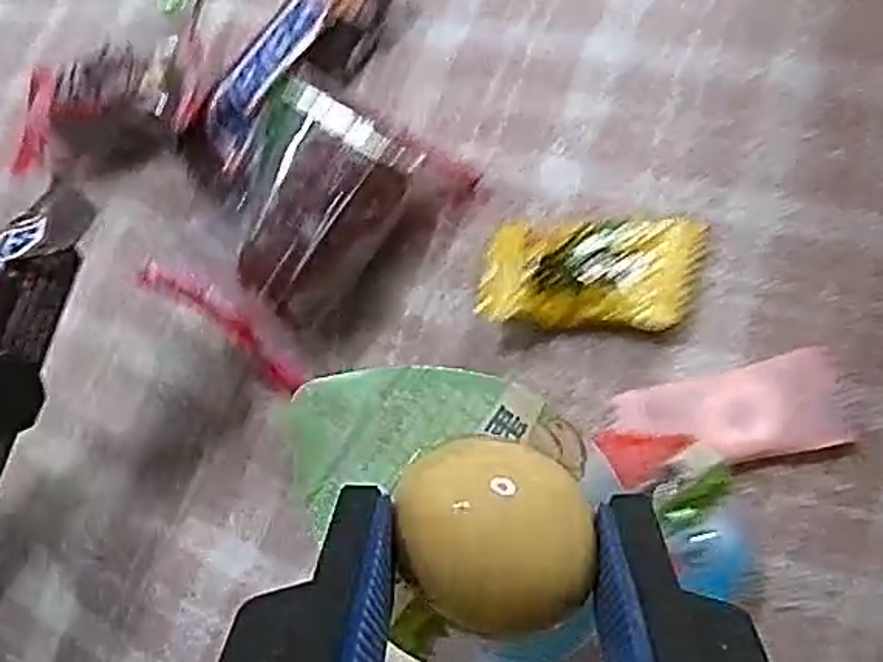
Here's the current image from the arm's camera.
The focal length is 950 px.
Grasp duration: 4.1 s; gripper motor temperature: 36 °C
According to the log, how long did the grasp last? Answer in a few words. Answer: 4.1 seconds
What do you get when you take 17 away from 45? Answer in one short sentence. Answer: Taking 17 away from 45 leaves 28.
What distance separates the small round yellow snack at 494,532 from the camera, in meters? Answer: 0.111 m
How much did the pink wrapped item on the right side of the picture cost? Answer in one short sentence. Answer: I can't tell its price from the photo.
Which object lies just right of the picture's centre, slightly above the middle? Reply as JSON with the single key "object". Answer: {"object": "yellow wrapped packet"}
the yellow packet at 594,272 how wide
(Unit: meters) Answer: 0.025 m
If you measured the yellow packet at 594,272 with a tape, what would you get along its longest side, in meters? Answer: 0.049 m
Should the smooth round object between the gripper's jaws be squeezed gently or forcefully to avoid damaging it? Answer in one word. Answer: Gently
